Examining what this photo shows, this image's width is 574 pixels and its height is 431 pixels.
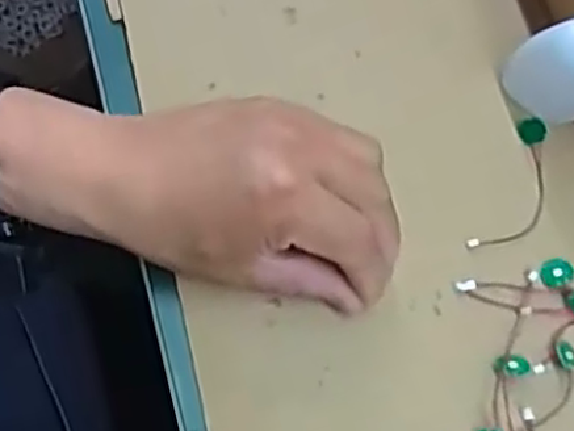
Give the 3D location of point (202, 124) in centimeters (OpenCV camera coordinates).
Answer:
(-4.0, -4.2, 37.9)

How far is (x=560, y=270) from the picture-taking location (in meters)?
0.443

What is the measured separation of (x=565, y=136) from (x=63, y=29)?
90.1 centimetres

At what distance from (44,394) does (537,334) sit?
30.8cm

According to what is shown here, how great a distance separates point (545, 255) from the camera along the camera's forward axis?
1.476 feet

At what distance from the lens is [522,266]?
446 millimetres

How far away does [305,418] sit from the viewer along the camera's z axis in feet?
1.338

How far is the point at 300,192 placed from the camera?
0.360 m

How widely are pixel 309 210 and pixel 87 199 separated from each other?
0.320ft

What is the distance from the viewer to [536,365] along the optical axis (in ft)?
1.396

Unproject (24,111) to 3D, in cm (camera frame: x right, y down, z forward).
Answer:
(-12.5, -5.0, 37.9)

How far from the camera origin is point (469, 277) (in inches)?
17.30

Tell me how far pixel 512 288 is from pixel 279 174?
14.9cm

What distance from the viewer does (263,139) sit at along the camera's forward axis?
362 millimetres

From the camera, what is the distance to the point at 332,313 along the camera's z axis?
42.0 cm

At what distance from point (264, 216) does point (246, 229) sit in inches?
0.42

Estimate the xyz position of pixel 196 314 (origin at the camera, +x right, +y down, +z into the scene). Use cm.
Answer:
(-4.6, 4.8, 40.6)

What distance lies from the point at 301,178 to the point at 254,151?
23mm
